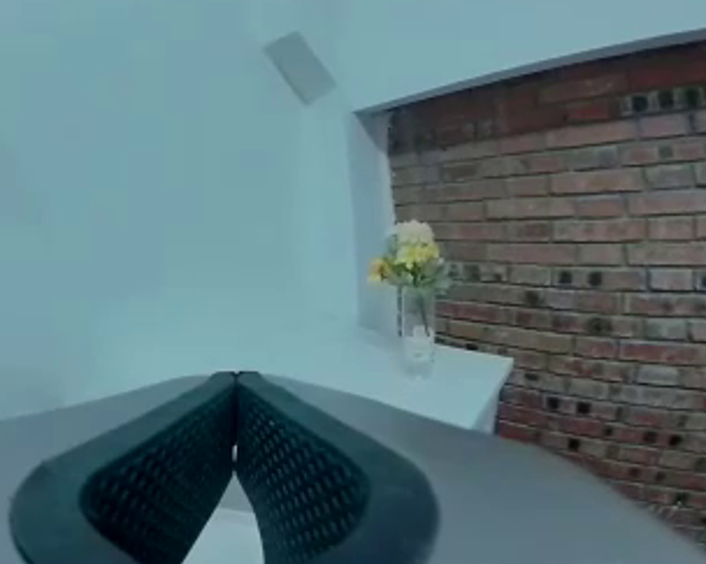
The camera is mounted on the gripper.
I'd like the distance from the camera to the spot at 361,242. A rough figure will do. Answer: around 107 cm
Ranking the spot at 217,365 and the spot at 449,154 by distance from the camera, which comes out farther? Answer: the spot at 449,154
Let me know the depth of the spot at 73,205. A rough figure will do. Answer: around 53 cm
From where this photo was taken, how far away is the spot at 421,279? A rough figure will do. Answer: around 72 cm
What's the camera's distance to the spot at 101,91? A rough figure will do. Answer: around 52 cm
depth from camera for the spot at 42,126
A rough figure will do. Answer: around 44 cm
